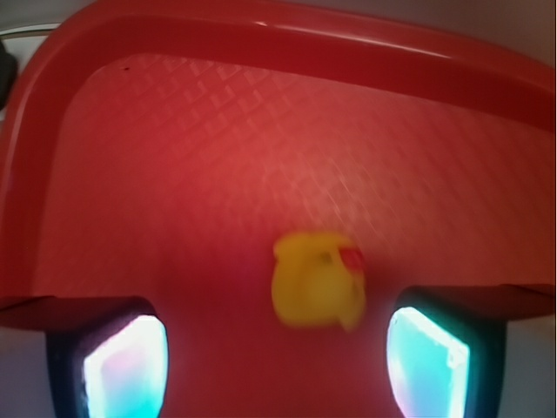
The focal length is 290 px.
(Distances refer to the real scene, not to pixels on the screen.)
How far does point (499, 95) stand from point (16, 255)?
227mm

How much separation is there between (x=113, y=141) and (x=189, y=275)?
72mm

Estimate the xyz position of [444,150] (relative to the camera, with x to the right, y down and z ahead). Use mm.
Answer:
(77, -27, 120)

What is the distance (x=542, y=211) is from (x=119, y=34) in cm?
20.7

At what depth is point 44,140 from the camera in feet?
0.424

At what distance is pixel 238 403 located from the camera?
0.125 metres

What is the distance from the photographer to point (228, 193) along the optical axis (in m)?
0.127

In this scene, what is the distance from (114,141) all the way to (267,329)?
111mm

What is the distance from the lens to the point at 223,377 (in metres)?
0.125

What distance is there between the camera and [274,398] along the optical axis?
0.124 m

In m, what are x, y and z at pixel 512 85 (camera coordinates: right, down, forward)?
(0.102, -0.053, 0.107)

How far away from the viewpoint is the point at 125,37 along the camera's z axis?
12.5 centimetres

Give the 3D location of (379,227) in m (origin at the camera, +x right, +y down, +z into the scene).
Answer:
(0.049, 0.006, 0.122)

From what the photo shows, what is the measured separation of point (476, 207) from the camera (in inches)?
4.67

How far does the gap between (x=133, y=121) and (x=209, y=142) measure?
3.8cm

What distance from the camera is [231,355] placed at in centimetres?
12.5

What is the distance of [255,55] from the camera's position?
0.124m

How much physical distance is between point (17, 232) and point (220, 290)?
3.92 inches
